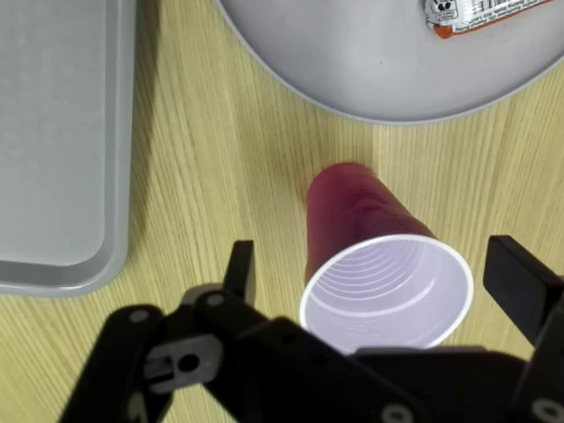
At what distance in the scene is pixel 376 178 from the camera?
0.993 feet

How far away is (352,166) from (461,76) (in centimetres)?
9.2

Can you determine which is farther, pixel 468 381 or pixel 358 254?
pixel 358 254

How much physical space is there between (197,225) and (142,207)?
4.3cm

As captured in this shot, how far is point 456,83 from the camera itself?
0.920ft

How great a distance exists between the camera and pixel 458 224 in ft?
1.148

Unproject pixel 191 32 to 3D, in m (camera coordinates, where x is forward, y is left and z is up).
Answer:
(0.258, 0.054, 0.108)

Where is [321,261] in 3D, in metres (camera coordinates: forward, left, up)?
(0.216, -0.020, -0.025)

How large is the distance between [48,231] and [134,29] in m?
0.167

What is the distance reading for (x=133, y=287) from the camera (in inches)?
14.03

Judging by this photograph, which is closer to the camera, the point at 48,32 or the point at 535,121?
the point at 48,32

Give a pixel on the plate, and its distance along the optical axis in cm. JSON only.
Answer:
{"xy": [333, 64], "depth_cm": 26.8}

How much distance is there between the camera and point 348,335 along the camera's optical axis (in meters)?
0.261

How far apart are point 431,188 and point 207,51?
0.631 ft

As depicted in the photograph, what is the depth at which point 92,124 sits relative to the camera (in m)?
0.279

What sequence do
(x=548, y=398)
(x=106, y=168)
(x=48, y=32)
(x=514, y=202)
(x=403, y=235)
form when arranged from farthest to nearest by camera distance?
1. (x=514, y=202)
2. (x=106, y=168)
3. (x=48, y=32)
4. (x=403, y=235)
5. (x=548, y=398)

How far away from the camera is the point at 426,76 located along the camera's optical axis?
0.910ft

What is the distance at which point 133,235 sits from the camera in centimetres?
33.0
